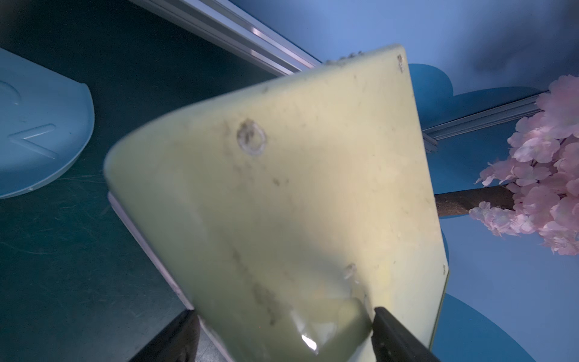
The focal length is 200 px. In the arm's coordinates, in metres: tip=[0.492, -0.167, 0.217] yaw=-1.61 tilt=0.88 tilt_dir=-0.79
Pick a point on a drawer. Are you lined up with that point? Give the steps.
Drawer: pixel (282, 188)
Spot straight below the gripper: (287, 301)
Offset right in the picture ≈ -0.024 m
Offset up in the picture ≈ 0.046 m
Picture right, in the arm's axes = (cos(yaw), sin(yaw)) = (cos(-1.61), sin(-1.61)) = (-0.039, -0.999)
Picture up, in the arm's axes = (-sin(yaw), cos(yaw)) = (0.999, -0.039)
Move = offset right · picture right + offset up · picture up = -0.024 · (-0.039, -0.999) + 0.046 · (0.999, -0.039) = (0.047, 0.022) m
Target = tip + move = (0.492, -0.167) + (0.047, 0.022) = (0.539, -0.145) m
Distance to move = √(0.047² + 0.022²) = 0.052 m
Lined up (within 0.02 m)? 0.052 ≥ 0.02, so no
